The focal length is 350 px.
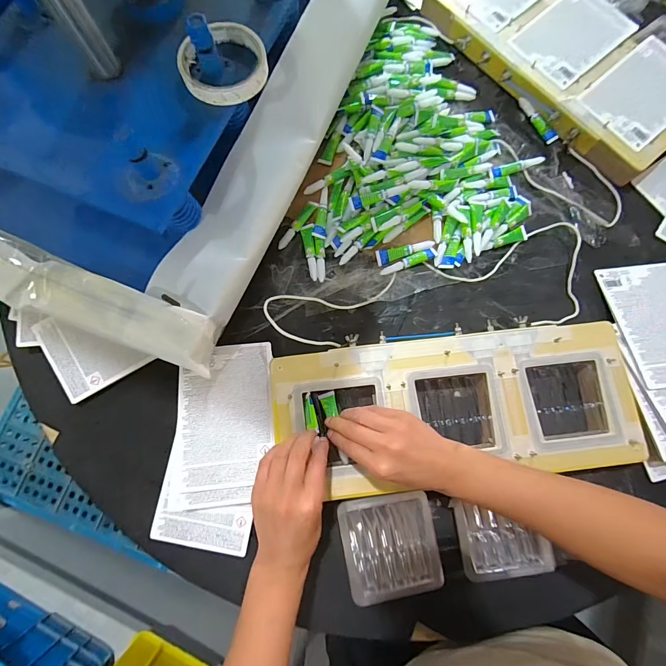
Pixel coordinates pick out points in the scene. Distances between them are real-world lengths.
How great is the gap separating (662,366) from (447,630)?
1.338 ft

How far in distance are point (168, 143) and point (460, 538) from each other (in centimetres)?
53.4

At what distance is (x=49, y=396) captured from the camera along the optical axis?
1.453 feet

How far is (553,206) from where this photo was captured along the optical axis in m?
0.498

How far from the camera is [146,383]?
1.435 feet

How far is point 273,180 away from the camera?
0.424m

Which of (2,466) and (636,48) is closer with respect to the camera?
(636,48)

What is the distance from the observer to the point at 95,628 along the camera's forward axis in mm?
563

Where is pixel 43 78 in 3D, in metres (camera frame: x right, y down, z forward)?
(-0.309, -0.271, 0.371)

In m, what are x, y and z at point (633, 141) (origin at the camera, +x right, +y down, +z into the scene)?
(0.417, -0.265, 0.483)

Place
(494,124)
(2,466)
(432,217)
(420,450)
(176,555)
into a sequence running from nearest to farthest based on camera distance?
(420,450) → (176,555) → (432,217) → (494,124) → (2,466)

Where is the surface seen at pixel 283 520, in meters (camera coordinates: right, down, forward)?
(-0.045, 0.169, 0.314)

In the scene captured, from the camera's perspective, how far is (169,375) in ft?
1.419

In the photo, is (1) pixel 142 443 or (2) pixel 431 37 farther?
(2) pixel 431 37

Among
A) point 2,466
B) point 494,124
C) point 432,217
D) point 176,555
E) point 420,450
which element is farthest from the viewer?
point 2,466

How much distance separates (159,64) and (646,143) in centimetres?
63.0

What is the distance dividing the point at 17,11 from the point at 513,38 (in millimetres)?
629

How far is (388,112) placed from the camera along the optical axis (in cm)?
48.9

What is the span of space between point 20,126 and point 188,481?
417mm

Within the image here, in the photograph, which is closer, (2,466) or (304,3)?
(304,3)

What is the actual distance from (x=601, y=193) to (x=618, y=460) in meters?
0.369

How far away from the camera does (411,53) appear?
0.540 metres

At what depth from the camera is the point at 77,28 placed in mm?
324
